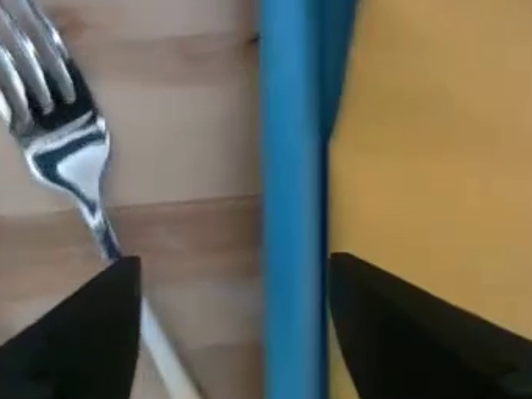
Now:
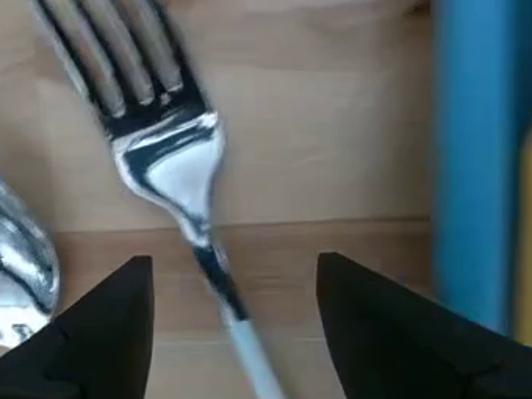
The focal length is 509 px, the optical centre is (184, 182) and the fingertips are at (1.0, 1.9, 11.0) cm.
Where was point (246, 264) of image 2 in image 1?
[130, 237]
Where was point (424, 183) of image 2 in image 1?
[257, 172]
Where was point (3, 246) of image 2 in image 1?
out of view
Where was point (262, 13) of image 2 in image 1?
[138, 40]
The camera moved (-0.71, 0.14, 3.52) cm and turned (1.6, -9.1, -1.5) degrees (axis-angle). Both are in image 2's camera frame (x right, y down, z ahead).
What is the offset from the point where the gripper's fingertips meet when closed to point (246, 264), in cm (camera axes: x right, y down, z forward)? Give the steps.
In image 1: (130, 237)
Lens distortion: small
Corrected for the turn = (130, 237) rotated by (-1.6, 9.1, 1.5) degrees = (209, 251)
Disparity in x = 209 - 246 = -37 px
Pixels from centre = 209 - 184 = 25 px
Depth = (focal length · move right - pixels from centre · move ahead) / disparity = (509 · (-0.71) - 25 · 3.52) / (-37) = (-361.39 - 88) / (-37) = -449.39 / (-37) = 12.1 cm
Right of the camera = (x - centre x) · depth / focal length = (246 - 184) · 12.1 / 509 = 1.5 cm
Down from the camera = (y - centre y) · depth / focal length = (264 - 182) · 12.1 / 509 = 1.9 cm
From the fingertips = (right, down, depth) - fingertips = (1.5, 1.9, 12.1) - (1.0, 1.9, 11.0) = (0.5, 0.0, 1.1) cm
Between the fingers? maybe
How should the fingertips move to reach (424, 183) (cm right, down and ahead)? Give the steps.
In image 1: (257, 172)
Lens distortion: small
Corrected for the turn = (257, 172) rotated by (-1.6, 9.1, 1.5) degrees = (342, 189)
Disparity in x = 342 - 424 = -82 px
Pixels from centre = 342 - 184 = 158 px
Depth = (focal length · move right - pixels from centre · move ahead) / disparity = (509 · (-0.71) - 158 · 3.52) / (-82) = (-361.39 - 556.16) / (-82) = -917.55 / (-82) = 11.2 cm
Right of the camera = (x - centre x) · depth / focal length = (424 - 184) · 11.2 / 509 = 5.3 cm
Down from the camera = (y - centre y) · depth / focal length = (183 - 182) · 11.2 / 509 = 0.0 cm
From the fingertips = (right, down, depth) - fingertips = (5.3, 0.0, 11.2) - (1.0, 1.9, 11.0) = (4.3, -1.9, 0.2) cm
Between the fingers? maybe
